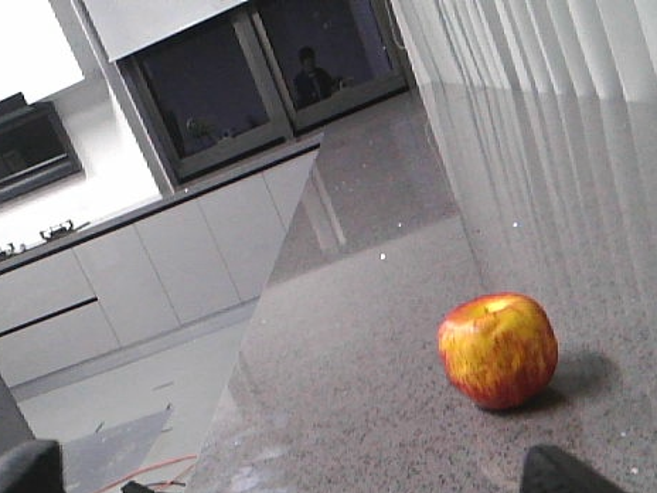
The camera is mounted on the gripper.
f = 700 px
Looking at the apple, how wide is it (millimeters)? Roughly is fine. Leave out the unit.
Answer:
69
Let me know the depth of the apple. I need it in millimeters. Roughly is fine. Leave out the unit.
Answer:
422
